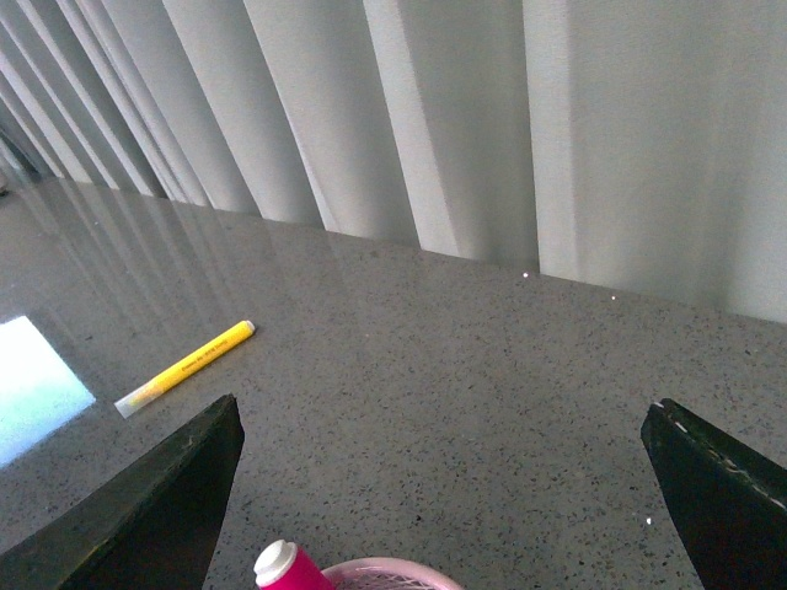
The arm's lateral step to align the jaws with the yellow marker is 0.20 metres left.
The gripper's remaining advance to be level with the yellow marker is 0.28 metres.
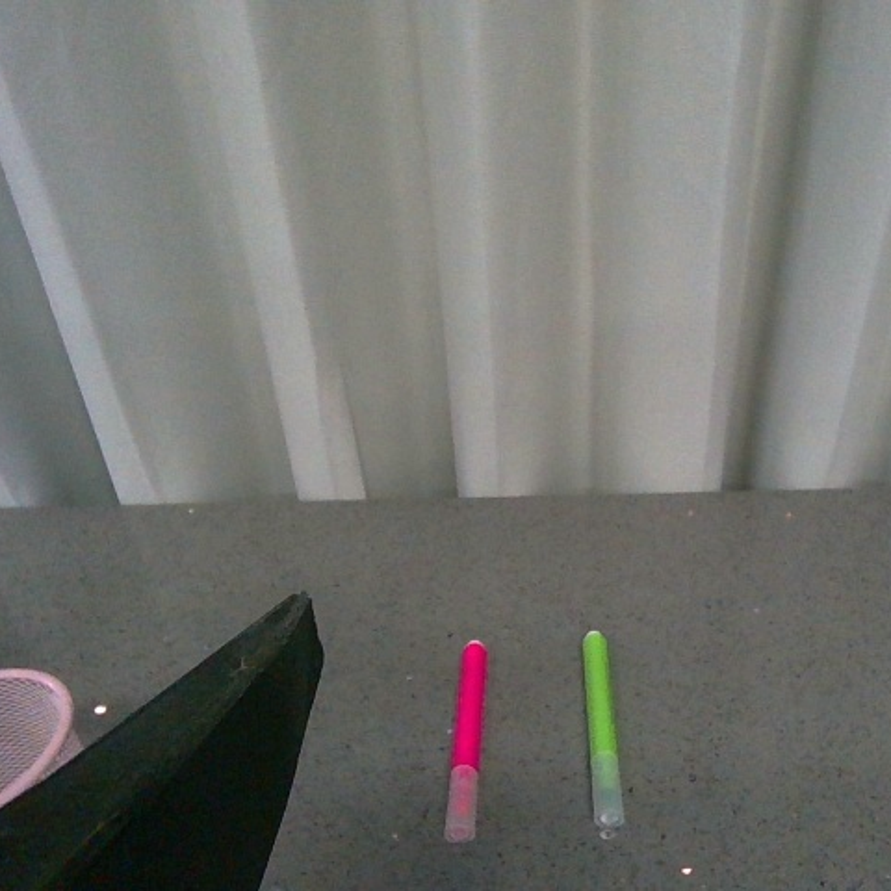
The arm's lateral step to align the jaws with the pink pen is 0.05 metres left.
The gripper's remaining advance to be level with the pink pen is 0.21 metres.
